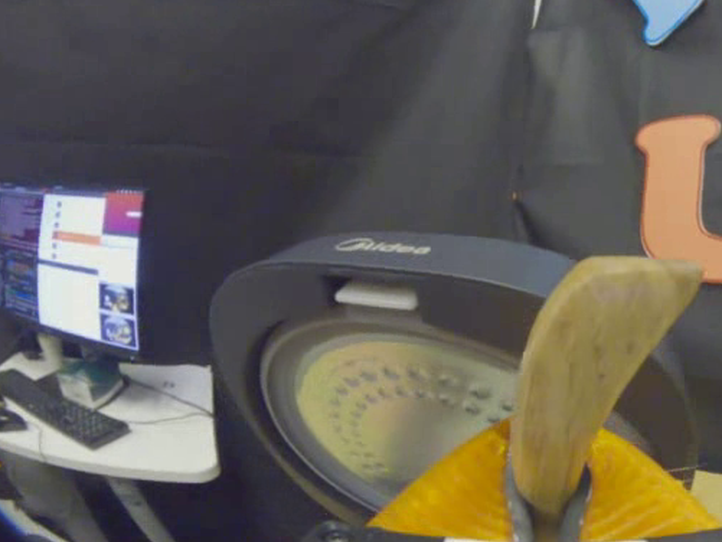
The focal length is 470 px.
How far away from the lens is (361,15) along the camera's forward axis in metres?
0.950

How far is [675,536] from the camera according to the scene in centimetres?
6.0

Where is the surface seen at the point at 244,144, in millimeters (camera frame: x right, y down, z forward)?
(-288, -313, 1050)

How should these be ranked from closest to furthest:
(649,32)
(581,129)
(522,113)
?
1. (649,32)
2. (581,129)
3. (522,113)

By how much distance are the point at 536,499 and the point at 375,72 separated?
41.29 inches

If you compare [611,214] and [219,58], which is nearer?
[611,214]

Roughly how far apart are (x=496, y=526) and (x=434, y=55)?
110.2 cm

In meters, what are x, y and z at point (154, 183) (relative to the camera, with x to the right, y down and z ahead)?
(-0.544, -0.226, 1.109)

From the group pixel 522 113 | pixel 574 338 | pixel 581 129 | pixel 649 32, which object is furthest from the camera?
pixel 522 113

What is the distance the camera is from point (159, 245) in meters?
1.118

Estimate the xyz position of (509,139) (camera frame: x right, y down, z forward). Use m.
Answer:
(0.329, -0.348, 1.015)

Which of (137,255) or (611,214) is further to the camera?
(137,255)

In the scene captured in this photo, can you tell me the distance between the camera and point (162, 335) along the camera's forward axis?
1.134 metres

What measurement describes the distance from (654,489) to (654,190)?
766mm

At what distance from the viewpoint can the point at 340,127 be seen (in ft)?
3.242

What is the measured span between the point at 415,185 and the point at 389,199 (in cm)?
6.6

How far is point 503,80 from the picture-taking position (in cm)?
99.8

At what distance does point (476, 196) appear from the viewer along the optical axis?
3.306 ft

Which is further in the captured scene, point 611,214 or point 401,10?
point 401,10

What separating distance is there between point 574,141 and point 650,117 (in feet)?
0.613

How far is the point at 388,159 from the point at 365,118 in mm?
120

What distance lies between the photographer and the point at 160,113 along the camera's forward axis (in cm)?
108.4

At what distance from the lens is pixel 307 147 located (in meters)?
0.992
